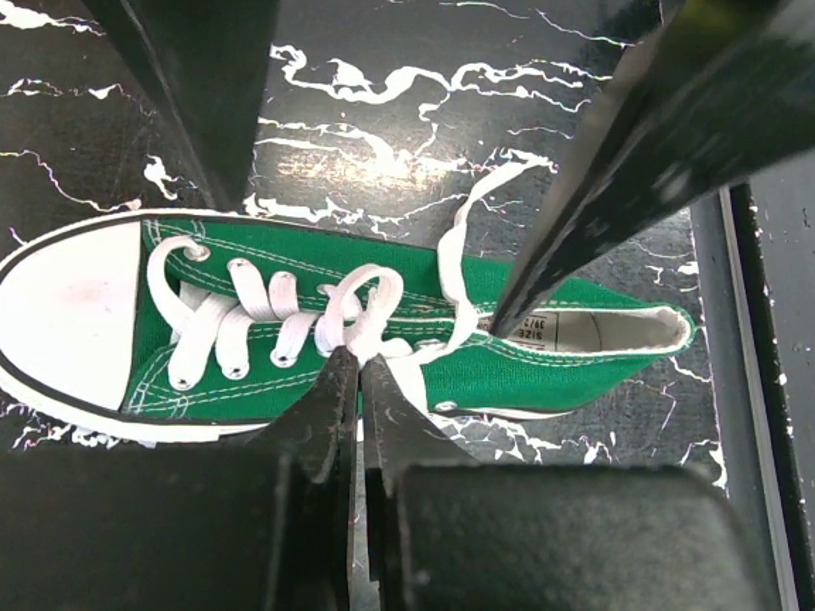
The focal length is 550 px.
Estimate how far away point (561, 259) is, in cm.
11.8
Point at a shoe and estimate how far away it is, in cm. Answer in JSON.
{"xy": [135, 324], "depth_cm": 19.2}
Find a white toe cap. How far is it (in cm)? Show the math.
Position in the image: (62, 309)
Opposite edges: (56, 389), (68, 233)
Size in pixels = sqrt((68 - 56)^2 + (389 - 233)^2) = 156 px
Actual size: about 5.7 cm
Distance = focal length * actual size / size in pixels = 550 * 5.7 / 156 = 20.1 cm
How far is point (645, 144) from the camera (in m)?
0.081
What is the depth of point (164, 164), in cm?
25.2
